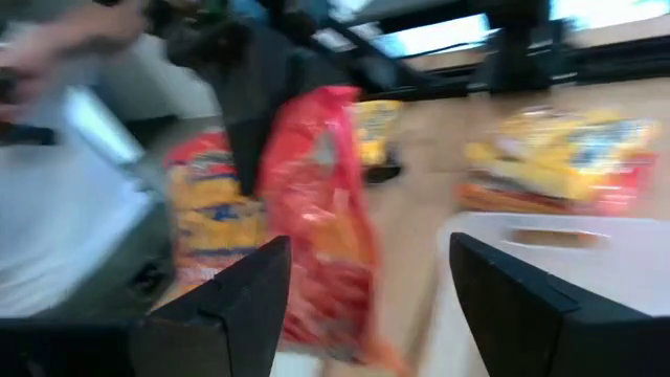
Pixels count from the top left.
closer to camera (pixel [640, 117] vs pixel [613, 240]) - pixel [613, 240]
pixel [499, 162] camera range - 308 mm
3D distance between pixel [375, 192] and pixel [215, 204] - 273 mm
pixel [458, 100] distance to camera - 533 mm
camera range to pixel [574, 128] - 307 mm
